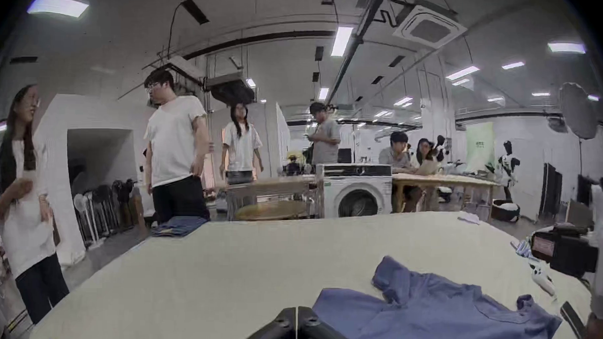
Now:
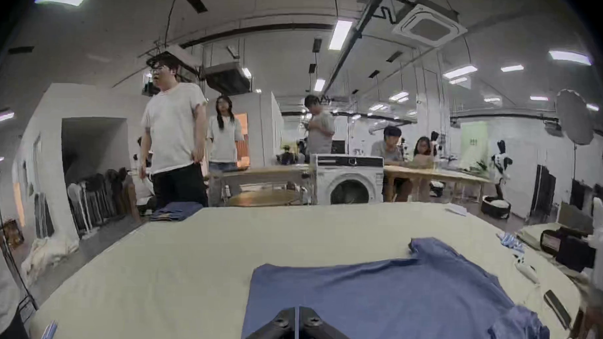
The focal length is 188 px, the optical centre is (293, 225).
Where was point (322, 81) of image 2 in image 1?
[326, 89]
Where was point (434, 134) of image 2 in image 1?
[440, 138]
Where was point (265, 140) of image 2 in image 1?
[271, 151]
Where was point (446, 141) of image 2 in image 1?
[452, 145]
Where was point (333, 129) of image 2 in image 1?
[339, 137]
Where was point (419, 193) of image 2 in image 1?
[428, 201]
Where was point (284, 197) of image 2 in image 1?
[291, 209]
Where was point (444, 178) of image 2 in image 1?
[452, 183]
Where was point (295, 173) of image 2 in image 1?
[302, 184]
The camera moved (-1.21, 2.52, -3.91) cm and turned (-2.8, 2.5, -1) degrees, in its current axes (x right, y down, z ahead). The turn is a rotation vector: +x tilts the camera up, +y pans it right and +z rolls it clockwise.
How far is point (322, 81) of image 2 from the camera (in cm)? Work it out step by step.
Same point in image 1: (326, 89)
Lens distortion: too large to triangulate
Estimated depth ~ 536.6 cm
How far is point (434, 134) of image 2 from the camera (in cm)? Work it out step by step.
Same point in image 1: (440, 138)
Lens distortion: too large to triangulate
Estimated depth ~ 318.1 cm
